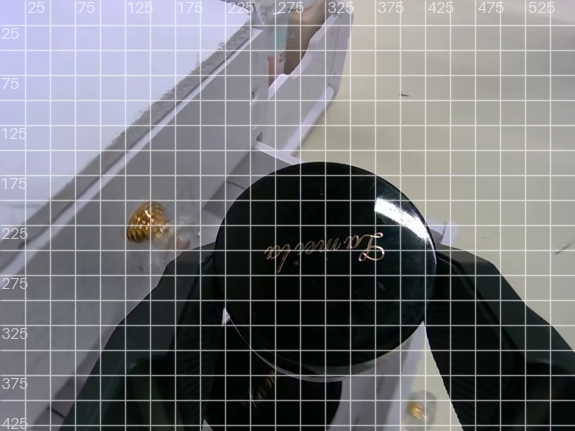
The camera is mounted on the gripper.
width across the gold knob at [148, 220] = 1.4 centimetres
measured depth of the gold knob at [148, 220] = 10.5 centimetres
